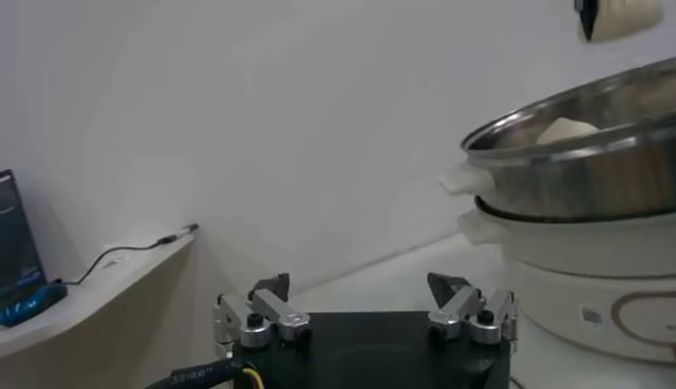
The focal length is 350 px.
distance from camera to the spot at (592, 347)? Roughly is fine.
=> 13 inches
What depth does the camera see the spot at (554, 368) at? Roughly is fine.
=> 13 inches
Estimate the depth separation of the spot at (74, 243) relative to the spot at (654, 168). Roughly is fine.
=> 20 inches
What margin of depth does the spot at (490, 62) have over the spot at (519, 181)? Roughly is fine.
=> 13 inches
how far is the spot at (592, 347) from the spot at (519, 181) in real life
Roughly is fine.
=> 7 inches
